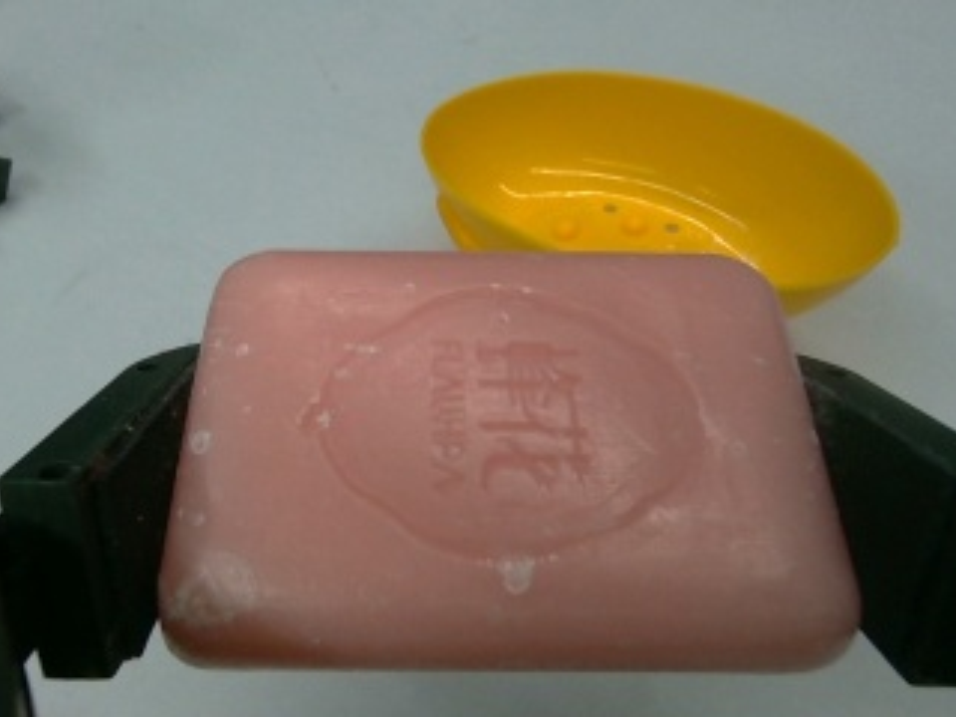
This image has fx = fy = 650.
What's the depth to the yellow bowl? 20.9 centimetres
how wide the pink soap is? 5.0 centimetres
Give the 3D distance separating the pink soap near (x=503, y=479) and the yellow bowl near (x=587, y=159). 16.3 centimetres
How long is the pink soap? 7.4 centimetres
